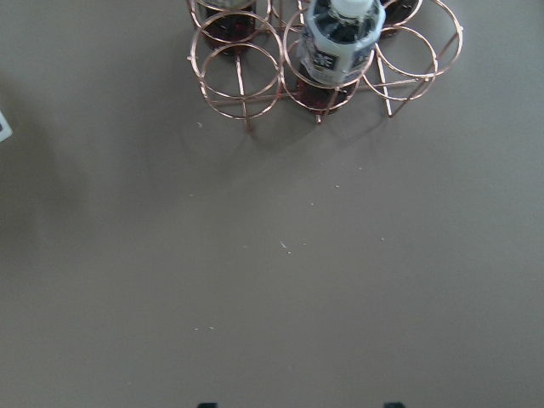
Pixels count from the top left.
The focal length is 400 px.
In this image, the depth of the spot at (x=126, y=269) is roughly 46.1cm.
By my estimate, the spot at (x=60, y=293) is 45.6cm from the camera.
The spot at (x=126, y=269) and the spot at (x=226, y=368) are 16.2cm apart.
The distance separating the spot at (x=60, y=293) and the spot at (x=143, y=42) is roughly 31.9cm.
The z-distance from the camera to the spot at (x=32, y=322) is 45.1cm.
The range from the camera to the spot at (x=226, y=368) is 45.2cm.
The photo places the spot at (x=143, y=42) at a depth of 49.3cm.
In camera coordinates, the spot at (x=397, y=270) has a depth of 47.0cm.
